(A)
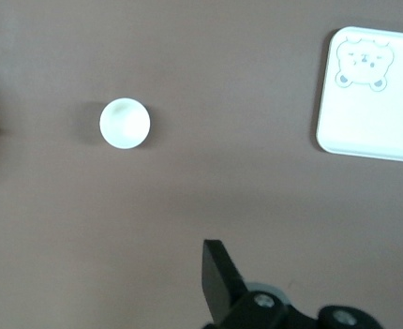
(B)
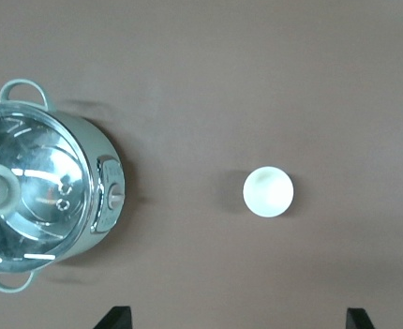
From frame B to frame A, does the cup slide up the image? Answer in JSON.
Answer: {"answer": "yes"}
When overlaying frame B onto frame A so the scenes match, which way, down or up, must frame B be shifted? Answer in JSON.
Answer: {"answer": "up"}
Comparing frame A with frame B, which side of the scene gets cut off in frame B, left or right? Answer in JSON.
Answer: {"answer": "right"}
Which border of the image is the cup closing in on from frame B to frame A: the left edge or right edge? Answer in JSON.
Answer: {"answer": "left edge"}
